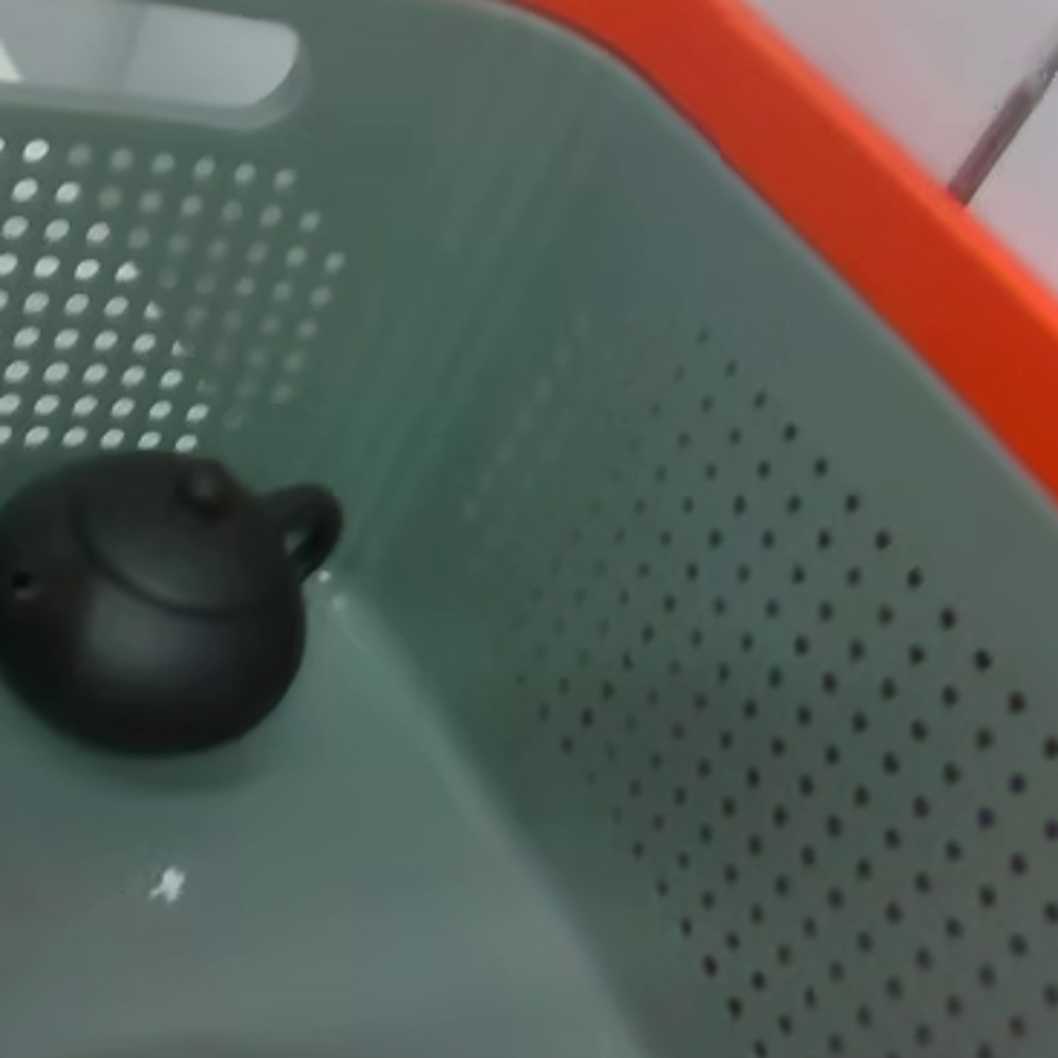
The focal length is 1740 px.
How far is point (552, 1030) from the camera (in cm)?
39.9
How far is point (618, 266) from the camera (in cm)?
40.0
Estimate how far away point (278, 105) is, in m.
0.401
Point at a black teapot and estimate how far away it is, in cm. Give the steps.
Position in the image: (139, 603)
Edge pixels: (107, 748), (182, 455)
Apparent span = sqrt((182 - 107)**2 + (748 - 455)**2) = 302 px
Actual span ~ 7.4 cm
Distance from the camera = focal length * actual span / apparent span = 1740 * 7.4 / 302 = 42.6 cm
